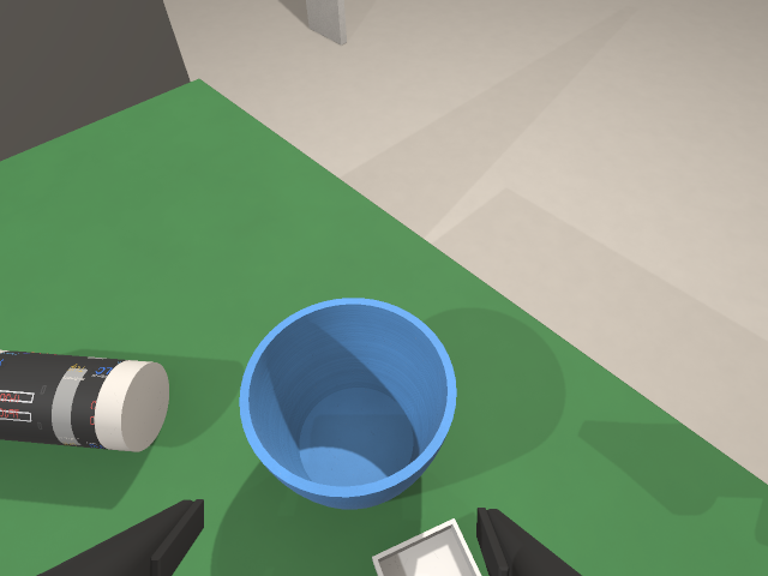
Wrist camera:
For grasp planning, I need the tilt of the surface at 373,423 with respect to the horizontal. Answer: About 0 degrees.
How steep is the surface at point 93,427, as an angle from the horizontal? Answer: About 54 degrees.
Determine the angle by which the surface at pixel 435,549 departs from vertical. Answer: About 90 degrees.
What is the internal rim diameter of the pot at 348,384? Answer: About 97 mm.
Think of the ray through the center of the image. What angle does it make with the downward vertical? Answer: About 38 degrees.
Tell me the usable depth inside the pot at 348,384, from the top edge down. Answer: About 74 mm.
